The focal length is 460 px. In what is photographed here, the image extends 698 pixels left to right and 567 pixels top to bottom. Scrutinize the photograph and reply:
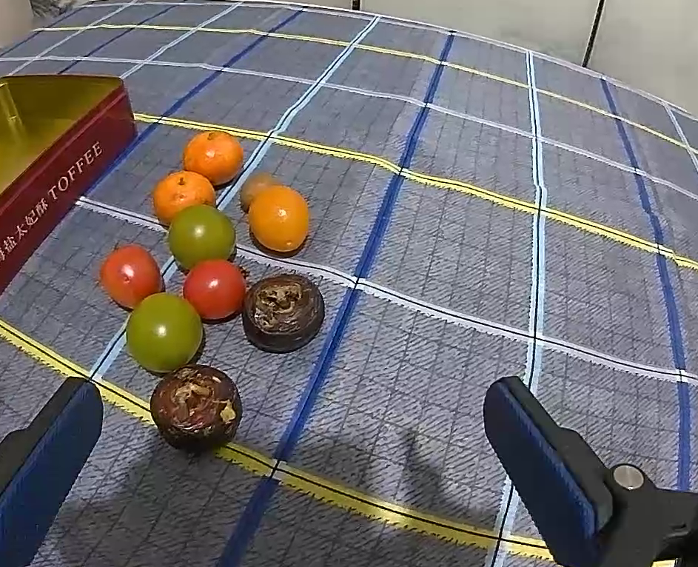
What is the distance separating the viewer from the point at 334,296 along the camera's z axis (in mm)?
242

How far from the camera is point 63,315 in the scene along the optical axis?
218 millimetres

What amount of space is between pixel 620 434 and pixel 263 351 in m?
0.192

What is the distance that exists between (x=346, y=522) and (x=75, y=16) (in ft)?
2.620

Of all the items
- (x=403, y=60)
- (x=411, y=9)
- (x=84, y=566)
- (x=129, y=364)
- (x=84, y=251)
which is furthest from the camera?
(x=411, y=9)

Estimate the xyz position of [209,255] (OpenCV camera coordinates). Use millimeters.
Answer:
(-72, -14, 229)

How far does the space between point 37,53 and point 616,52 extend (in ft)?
3.299

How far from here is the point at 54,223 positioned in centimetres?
25.7

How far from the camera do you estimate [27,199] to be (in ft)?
0.741

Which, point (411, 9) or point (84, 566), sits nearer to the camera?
point (84, 566)

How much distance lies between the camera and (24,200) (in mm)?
224

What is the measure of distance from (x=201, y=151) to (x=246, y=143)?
0.197ft

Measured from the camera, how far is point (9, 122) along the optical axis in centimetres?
33.6

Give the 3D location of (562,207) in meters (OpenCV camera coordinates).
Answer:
(0.158, -0.052, 0.305)

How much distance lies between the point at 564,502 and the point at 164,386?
160 millimetres

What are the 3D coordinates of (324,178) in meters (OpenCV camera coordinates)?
(-0.016, -0.072, 0.304)

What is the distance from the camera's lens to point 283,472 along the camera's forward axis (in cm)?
18.1

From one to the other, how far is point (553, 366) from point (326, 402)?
12.1 cm

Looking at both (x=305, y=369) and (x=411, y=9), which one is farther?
(x=411, y=9)

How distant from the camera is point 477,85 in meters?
0.419

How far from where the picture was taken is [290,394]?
205 mm

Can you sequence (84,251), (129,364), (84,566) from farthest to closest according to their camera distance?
(84,251) > (129,364) > (84,566)
